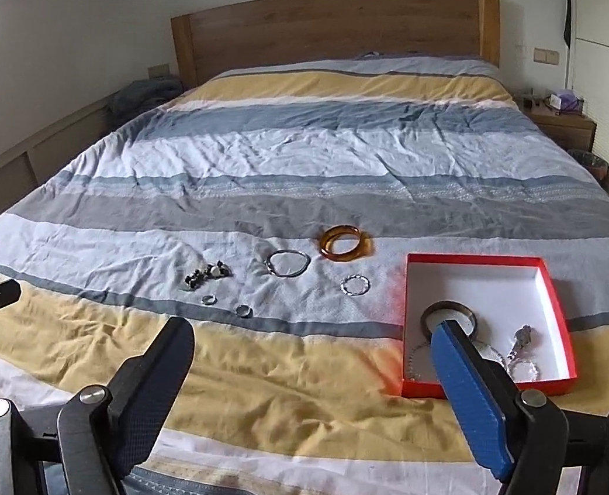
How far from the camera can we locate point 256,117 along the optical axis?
1256 millimetres

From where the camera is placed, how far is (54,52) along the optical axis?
137.7 cm

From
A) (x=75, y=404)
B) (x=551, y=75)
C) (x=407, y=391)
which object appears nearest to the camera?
(x=75, y=404)

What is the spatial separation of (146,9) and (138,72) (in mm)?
434

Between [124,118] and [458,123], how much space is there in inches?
71.92

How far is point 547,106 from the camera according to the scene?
150.1 cm

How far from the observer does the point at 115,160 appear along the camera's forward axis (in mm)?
1067

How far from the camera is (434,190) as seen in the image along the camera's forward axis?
0.704m

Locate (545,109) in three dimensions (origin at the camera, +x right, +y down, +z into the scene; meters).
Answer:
(1.260, -0.707, 1.477)

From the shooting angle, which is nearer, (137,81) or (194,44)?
(194,44)

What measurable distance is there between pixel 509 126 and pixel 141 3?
2162mm

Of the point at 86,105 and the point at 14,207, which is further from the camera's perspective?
the point at 86,105

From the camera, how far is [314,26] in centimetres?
165.4

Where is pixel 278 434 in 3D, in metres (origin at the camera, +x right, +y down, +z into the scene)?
(-0.028, 0.194, 0.338)

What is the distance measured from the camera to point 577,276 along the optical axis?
1.435ft

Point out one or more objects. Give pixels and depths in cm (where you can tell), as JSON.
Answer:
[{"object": "silver bangle", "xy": [286, 263]}, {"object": "red box", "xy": [555, 315], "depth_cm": 37.3}, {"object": "small chain bracelet", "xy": [356, 285]}, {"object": "amber bangle", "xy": [345, 242]}, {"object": "nightstand", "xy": [566, 127], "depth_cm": 138.1}]

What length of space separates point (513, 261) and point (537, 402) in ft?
1.475

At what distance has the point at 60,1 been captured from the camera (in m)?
1.294
